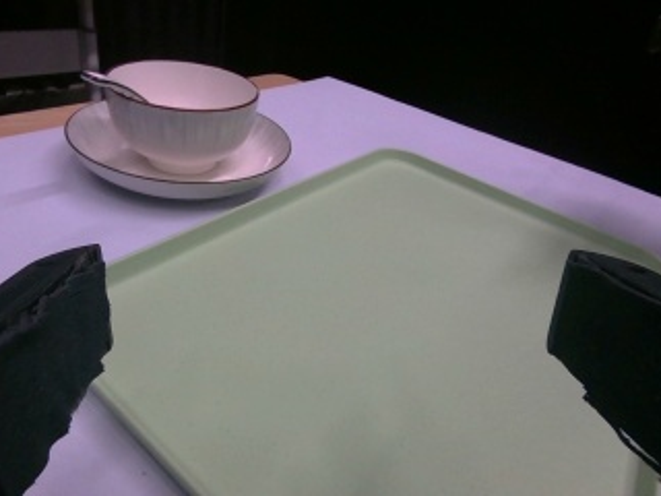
distance camera the surface at (533, 168)
Roughly is fine.
54cm
Is the surface at (529, 410) nearer to the point the photo was taken from than the surface at (327, 131)?
yep
For this image, determine the depth of the surface at (484, 420). Roughly is fine.
22cm
The surface at (189, 261) to the surface at (533, 168), how far? Roughly is fine.
43cm
I want to know how far the surface at (403, 236) is from the camera. Roughly is fine.
35cm
Kindly provide the distance between the surface at (403, 236) and the surface at (209, 195). Roughly is fine.
15cm
Depth of the surface at (189, 261) from the viewer? Roughly is fine.
27cm
